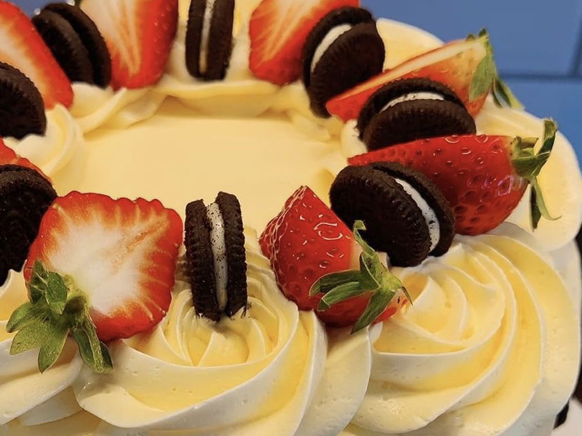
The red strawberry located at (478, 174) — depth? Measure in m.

Close to 0.32 meters.

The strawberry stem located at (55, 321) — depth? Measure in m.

Close to 0.29 meters.

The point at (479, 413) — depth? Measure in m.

Close to 0.30 meters.

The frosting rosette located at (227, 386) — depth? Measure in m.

Close to 0.29 meters.

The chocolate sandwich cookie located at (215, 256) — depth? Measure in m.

Close to 0.29 meters.

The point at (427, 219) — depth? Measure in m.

Close to 0.31 meters.

